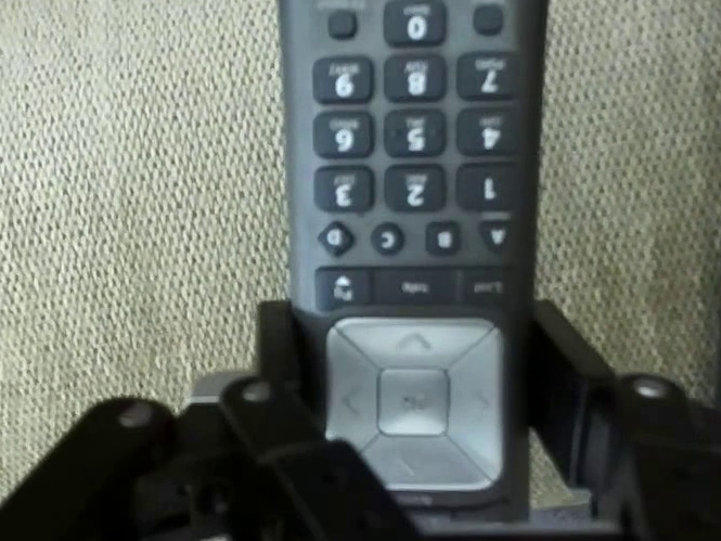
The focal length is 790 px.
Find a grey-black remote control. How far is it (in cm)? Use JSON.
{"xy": [413, 145], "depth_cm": 14.5}
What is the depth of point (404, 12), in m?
0.140
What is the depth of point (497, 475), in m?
0.153
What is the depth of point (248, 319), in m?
0.260
